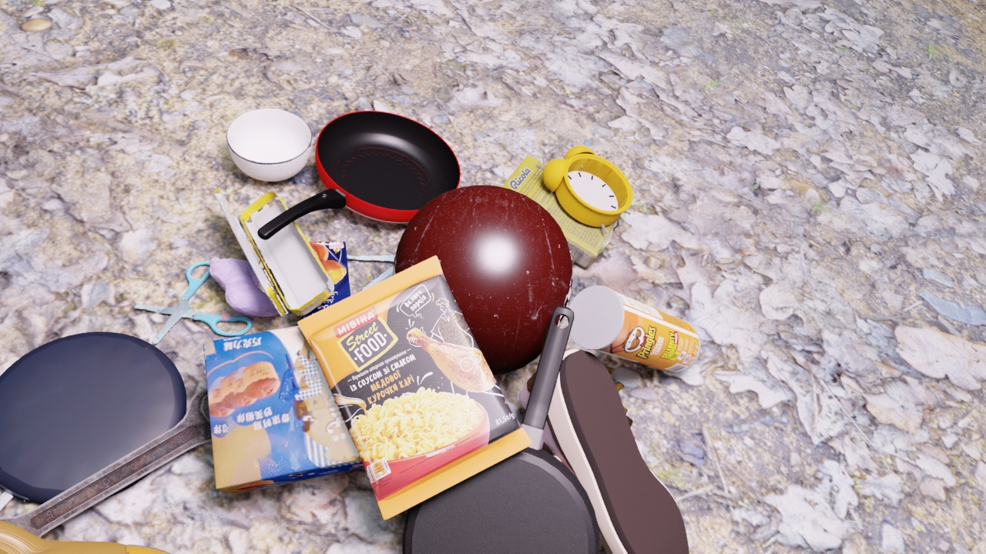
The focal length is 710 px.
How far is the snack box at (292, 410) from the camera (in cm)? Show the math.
Opposite edges: (261, 331), (292, 482)
Actual size across the view ≈ 16.5 cm
Size in the image = √((292 - 261)² + (482 - 331)²) = 154 px
Depth = focal length · actual size / size in the image = 710 · 16.5 / 154 = 76.1 cm
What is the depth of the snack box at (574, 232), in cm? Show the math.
Opposite edges: (511, 174), (602, 250)
Actual size across the view ≈ 18.1 cm
Size in the image = √((602 - 511)² + (250 - 174)²) = 119 px
Depth = focal length · actual size / size in the image = 710 · 18.1 / 119 = 108.0 cm
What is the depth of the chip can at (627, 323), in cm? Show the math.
Opposite edges: (569, 307), (699, 343)
Actual size across the view ≈ 16.9 cm
Size in the image = √((699 - 569)² + (343 - 307)²) = 135 px
Depth = focal length · actual size / size in the image = 710 · 16.9 / 135 = 88.9 cm
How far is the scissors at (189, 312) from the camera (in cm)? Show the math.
Opposite edges: (139, 310), (207, 261)
Actual size across the view ≈ 10.3 cm
Size in the image = √((207 - 139)² + (310 - 261)²) = 84 px
Depth = focal length · actual size / size in the image = 710 · 10.3 / 84 = 87.1 cm
